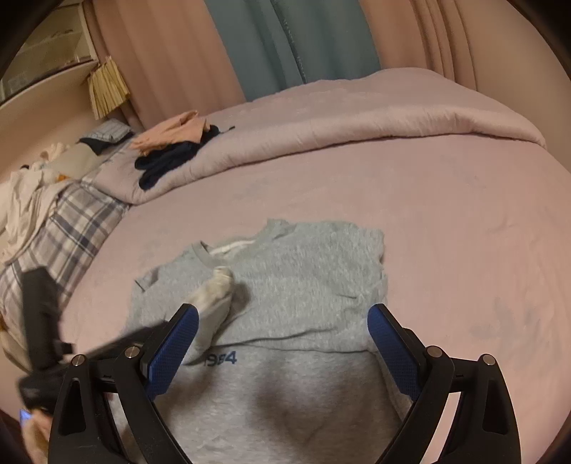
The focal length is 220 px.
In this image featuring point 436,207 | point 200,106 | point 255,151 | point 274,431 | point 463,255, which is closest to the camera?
point 274,431

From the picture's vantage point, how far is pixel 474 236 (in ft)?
0.622

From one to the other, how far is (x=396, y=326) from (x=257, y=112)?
0.818m

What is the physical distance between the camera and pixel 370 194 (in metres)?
0.298

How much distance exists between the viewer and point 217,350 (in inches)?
7.81

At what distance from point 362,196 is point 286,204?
11.9 cm

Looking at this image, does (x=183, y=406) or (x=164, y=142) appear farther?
(x=164, y=142)

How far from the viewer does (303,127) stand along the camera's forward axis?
1.406 feet

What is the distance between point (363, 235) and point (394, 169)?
0.197m

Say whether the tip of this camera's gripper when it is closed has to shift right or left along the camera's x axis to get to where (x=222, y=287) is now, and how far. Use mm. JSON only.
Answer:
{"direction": "left", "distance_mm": 59}

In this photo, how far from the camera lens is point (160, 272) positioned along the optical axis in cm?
31.0

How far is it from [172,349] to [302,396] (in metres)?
0.119

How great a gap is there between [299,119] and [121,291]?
1.831ft

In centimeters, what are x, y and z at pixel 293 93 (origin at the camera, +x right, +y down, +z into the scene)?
(3.7, -62.7, 75.7)

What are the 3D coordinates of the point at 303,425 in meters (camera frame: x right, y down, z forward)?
(0.014, 0.139, 0.127)

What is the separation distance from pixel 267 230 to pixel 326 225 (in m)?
0.080

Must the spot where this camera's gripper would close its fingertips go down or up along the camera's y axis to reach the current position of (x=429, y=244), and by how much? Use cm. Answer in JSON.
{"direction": "up", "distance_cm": 3.7}

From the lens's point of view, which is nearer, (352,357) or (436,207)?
(352,357)

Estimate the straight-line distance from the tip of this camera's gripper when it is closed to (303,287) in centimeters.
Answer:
9.0

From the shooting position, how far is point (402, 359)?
2.79 inches

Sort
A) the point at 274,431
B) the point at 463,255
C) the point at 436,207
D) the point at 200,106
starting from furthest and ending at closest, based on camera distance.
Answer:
the point at 200,106 > the point at 436,207 > the point at 463,255 > the point at 274,431

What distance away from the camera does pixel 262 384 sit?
6.37 inches

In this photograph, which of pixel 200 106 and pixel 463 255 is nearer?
pixel 463 255

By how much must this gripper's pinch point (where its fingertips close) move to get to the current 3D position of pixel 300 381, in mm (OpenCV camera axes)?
(12, 75, 28)

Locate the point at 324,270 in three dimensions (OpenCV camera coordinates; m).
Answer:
(0.039, 0.025, 0.217)

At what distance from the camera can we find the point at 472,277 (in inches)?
6.37

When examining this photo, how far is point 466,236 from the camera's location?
194mm
